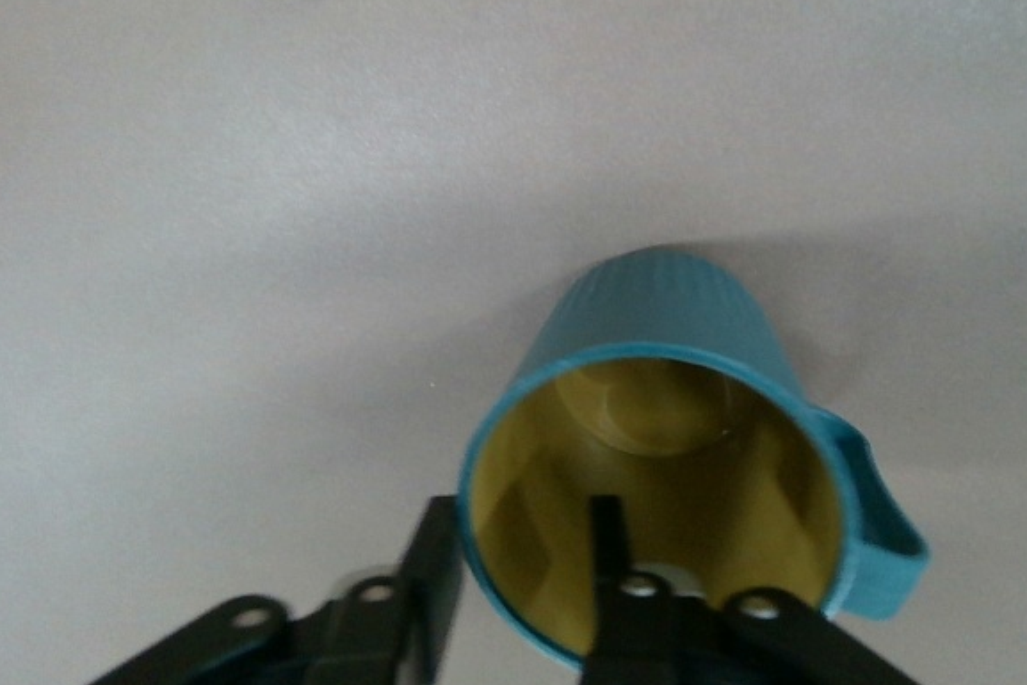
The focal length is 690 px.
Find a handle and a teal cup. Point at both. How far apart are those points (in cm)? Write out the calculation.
Handle: at (894, 556), depth ≈ 17.5 cm
Teal cup: at (657, 395), depth ≈ 22.3 cm
Offset in the image plane ≈ 6.4 cm
Depth offset = 22.3 - 17.5 = 4.8 cm
Distance = √(offset in the image plane² + depth offset²) = √(6.4² + 4.8²) = 8.0 cm
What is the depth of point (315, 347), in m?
0.27
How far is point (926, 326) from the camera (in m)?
0.21
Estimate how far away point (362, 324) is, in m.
0.26
